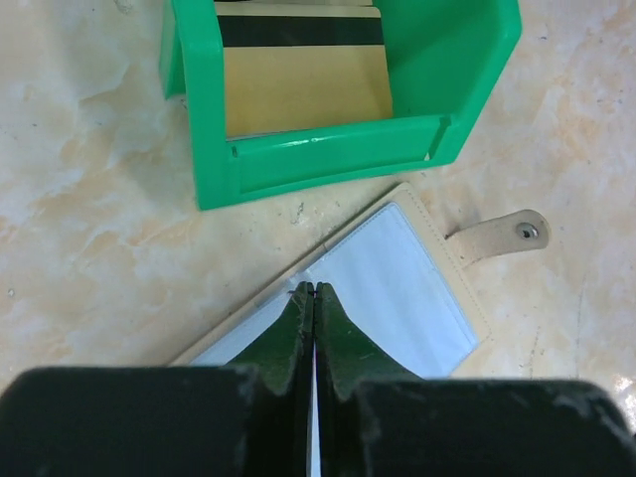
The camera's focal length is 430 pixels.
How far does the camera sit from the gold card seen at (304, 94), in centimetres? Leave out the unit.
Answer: 18.9
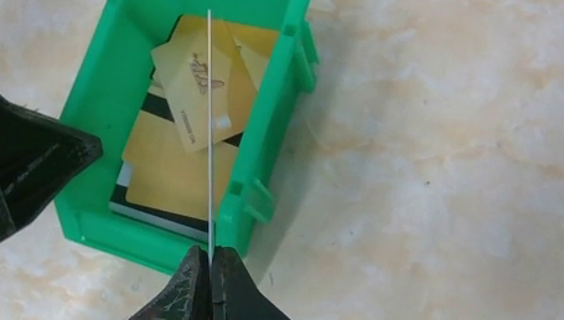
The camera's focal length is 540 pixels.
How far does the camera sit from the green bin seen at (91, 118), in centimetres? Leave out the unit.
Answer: 31.5
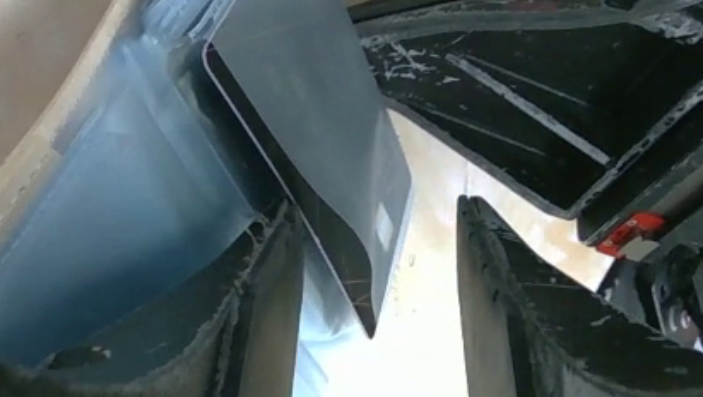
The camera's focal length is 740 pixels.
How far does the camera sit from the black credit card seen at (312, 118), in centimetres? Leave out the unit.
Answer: 15.2
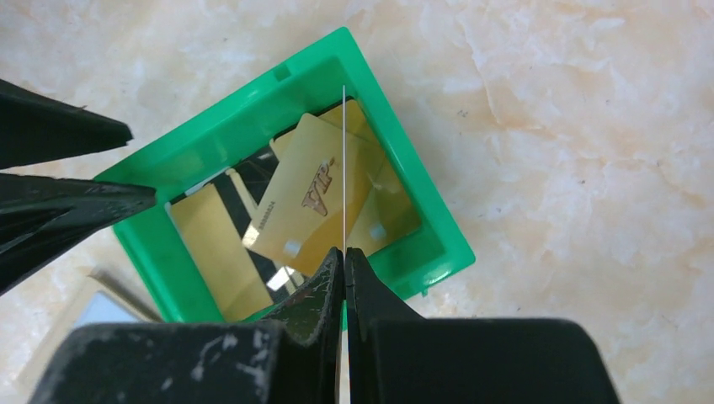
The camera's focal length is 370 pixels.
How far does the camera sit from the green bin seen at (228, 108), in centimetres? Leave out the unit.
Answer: 16.9
